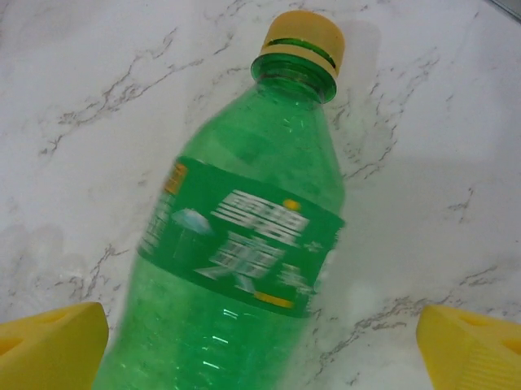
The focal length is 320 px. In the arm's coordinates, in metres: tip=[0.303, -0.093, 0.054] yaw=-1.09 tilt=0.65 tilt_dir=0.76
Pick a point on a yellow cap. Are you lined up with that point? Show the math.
Yellow cap: pixel (304, 26)
Spot straight below the gripper: (283, 303)
Error right in the picture ≈ 0.013 m
Error up in the picture ≈ 0.106 m
Picture right, in the arm's axes = (cos(yaw), sin(yaw)) = (cos(-1.09), sin(-1.09)) = (0.462, -0.887)
Picture up, in the arm's axes = (-sin(yaw), cos(yaw)) = (0.887, 0.462)
Move = error right × picture right + error up × picture up = 0.013 × (0.462, -0.887) + 0.106 × (0.887, 0.462) = (0.100, 0.037) m
New position = tip + move = (0.303, -0.093) + (0.100, 0.037) = (0.403, -0.056) m
Length of the move = √(0.100² + 0.037²) = 0.107 m
Lined up (within 0.02 m)? 0.107 ≥ 0.02, so no
